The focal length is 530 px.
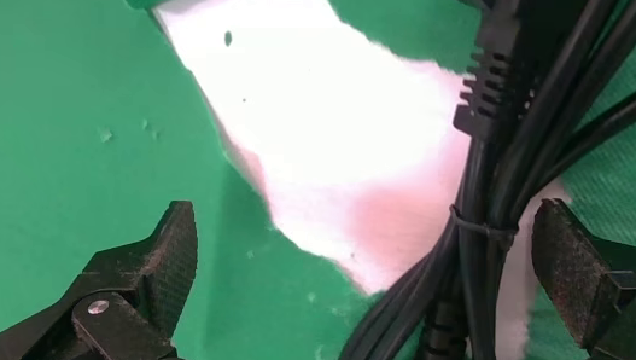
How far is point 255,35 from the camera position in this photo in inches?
7.54

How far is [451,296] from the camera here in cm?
14.9

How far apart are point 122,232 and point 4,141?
84mm

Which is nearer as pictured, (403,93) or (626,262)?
(626,262)

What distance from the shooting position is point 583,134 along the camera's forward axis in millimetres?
133

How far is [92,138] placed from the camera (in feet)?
0.775

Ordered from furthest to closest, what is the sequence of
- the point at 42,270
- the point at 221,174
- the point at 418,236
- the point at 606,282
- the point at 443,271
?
the point at 42,270, the point at 221,174, the point at 418,236, the point at 443,271, the point at 606,282

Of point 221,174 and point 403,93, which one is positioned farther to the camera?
point 221,174

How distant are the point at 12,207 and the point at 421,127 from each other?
0.700 ft

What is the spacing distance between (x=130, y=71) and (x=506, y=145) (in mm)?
159

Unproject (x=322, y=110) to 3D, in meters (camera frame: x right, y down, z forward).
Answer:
(0.002, -0.024, 0.184)

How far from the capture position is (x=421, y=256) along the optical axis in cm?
17.5

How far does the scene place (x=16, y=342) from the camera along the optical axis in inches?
3.95

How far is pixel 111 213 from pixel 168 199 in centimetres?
3.4

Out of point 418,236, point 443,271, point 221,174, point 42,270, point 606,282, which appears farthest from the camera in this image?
point 42,270

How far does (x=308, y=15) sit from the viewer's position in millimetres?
182

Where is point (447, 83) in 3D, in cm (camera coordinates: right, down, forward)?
(4.1, -3.0, 16.5)

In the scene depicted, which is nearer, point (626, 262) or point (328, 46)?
point (626, 262)

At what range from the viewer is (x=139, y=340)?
0.098 m

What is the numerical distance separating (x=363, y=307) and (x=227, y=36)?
111 mm

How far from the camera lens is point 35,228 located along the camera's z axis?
262mm

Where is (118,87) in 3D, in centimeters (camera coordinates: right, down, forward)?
(-8.4, -3.9, 22.5)

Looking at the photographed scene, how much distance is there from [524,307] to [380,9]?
10.5cm
